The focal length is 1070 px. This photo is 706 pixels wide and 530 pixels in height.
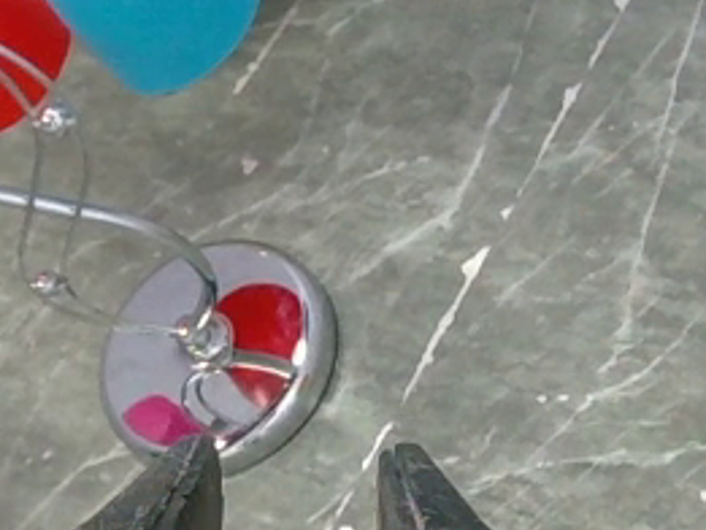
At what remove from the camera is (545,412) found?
0.537 m

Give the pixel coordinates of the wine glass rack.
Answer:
(217,347)

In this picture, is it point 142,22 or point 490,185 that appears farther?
point 490,185

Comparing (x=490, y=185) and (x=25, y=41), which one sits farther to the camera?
(x=490, y=185)

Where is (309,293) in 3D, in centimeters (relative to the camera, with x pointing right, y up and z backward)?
(-2.5, -1.7, -60.6)

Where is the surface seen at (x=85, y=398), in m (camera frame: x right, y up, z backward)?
(-0.164, -0.082, -0.646)

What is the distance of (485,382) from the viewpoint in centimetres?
55.7

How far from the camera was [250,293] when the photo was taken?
2.019 feet

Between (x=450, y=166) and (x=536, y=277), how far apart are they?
0.097 metres

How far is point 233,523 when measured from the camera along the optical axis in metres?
0.567

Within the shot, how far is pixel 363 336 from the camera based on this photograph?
0.598 metres

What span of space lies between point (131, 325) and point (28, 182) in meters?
0.214

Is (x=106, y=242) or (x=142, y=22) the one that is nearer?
(x=142, y=22)

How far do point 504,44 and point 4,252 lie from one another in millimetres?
365

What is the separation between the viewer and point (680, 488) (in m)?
0.495

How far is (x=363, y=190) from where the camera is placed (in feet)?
2.131

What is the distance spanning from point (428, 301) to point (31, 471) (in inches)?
10.29

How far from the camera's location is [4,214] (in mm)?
754
